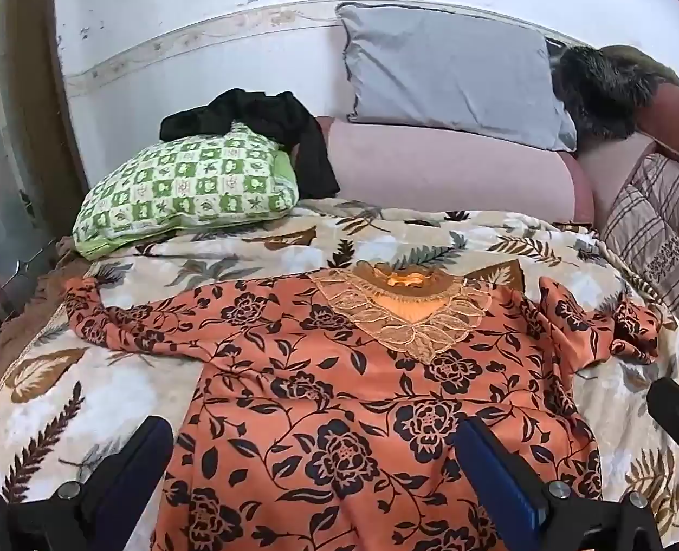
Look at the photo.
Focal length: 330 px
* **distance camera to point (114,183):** 530 millimeters
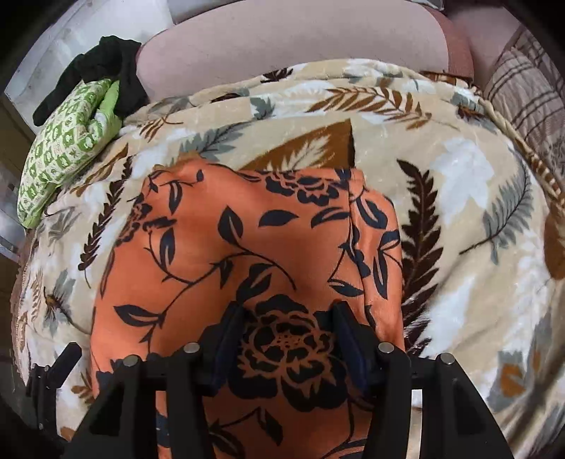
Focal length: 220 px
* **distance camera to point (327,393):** 82 millimeters
